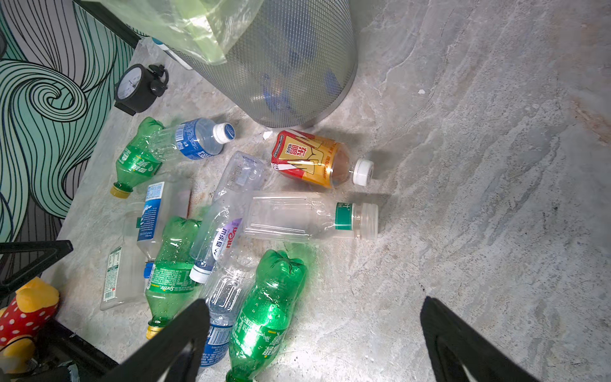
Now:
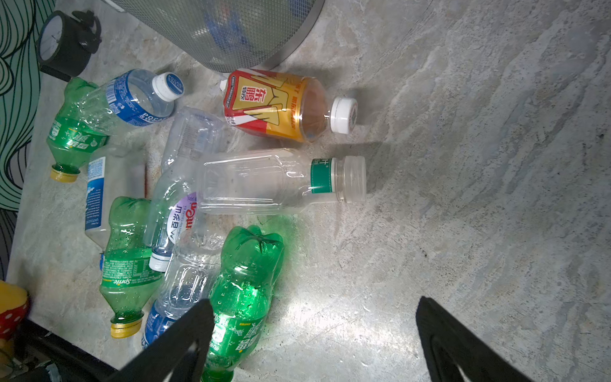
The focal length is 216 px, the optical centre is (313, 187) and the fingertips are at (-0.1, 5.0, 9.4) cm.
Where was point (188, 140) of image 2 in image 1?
[234, 176]
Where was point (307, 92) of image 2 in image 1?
[338, 153]
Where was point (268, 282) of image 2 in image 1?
[292, 298]
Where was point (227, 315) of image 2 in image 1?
[258, 322]
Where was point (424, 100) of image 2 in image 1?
[425, 166]
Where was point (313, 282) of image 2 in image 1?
[328, 305]
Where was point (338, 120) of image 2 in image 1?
[359, 176]
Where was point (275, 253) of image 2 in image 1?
[298, 275]
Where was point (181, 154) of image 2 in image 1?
[231, 187]
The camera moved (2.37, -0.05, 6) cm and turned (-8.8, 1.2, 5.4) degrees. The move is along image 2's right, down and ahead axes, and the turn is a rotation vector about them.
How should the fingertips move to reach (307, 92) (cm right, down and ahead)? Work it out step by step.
In image 1: (338, 153)
Lens distortion: small, but non-square pixels can throw off triangulation
Estimated depth ≈ 19.0 cm
Right of the camera ≈ -0.5 cm
Down from the camera ≈ -7.9 cm
Offset = (right, down, depth) - fingertips = (-0.5, -7.9, 19.0) - (-0.1, 5.0, 9.4) = (-0.4, -12.9, 9.6) cm
If I closed now, would that point be between the fingertips? no
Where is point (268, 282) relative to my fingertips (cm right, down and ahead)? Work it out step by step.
In image 1: (292, 298)
Lens distortion: small
Without the rotation = (292, 298) rotated by (8.8, -1.2, -5.4) degrees = (297, 261)
Parallax in x = 297 - 268 = 29 px
Pixels from centre = 297 - 313 = -16 px
Depth = (focal length × move right - pixels from centre × move ahead) / parallax = (216 × 2.37 - (-16) × 6) / 29 = (511.92 - (-96)) / 29 = 607.92 / 29 = 21.0 cm
Right of the camera ≈ -4.4 cm
Down from the camera ≈ 8.7 cm
Offset = (right, down, depth) - fingertips = (-4.4, 8.7, 21.0) - (-0.1, 5.0, 9.4) = (-4.3, 3.7, 11.6) cm
If I closed now, would that point be between the fingertips? no
